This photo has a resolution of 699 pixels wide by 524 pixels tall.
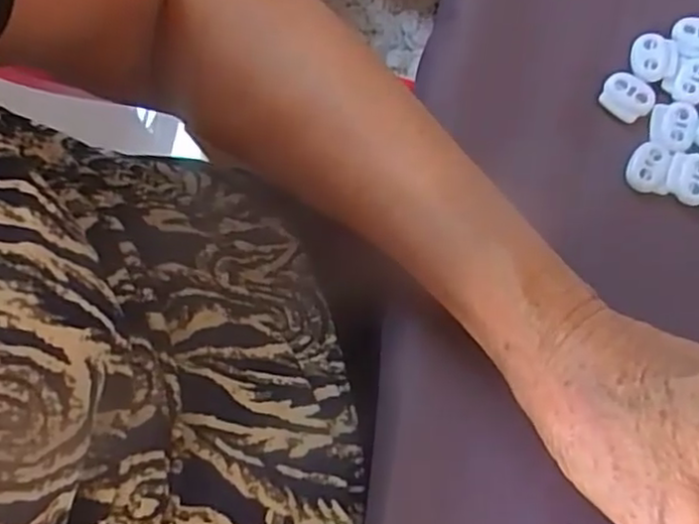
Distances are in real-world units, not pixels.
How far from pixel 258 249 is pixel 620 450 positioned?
0.182 meters

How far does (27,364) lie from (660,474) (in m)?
0.167

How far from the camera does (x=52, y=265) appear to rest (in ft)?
0.631

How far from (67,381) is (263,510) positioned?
4.00 inches

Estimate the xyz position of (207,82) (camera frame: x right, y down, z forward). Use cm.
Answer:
(-5.3, -6.8, 26.6)

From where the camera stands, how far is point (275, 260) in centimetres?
31.5

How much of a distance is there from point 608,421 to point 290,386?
0.133 meters

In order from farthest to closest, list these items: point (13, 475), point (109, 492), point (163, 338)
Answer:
1. point (163, 338)
2. point (109, 492)
3. point (13, 475)

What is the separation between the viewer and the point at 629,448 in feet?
0.611

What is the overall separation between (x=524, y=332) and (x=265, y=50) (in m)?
0.140

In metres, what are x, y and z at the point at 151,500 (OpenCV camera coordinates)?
(-0.062, 0.076, 0.224)

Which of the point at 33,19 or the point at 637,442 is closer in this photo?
the point at 637,442

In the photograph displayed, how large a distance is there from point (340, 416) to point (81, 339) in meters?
0.126

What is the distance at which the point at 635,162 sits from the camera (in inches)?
11.00

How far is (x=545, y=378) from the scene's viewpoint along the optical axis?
0.201 m

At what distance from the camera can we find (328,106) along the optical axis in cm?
25.0

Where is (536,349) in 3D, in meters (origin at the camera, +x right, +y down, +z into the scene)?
(0.057, 0.027, 0.204)

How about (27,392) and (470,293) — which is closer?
(27,392)

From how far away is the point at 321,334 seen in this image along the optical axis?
306mm

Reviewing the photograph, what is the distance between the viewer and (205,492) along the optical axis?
0.245 meters

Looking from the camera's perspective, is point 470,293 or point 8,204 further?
point 470,293

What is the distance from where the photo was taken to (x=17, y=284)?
179 mm

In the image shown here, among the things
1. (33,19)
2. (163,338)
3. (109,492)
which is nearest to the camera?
(109,492)
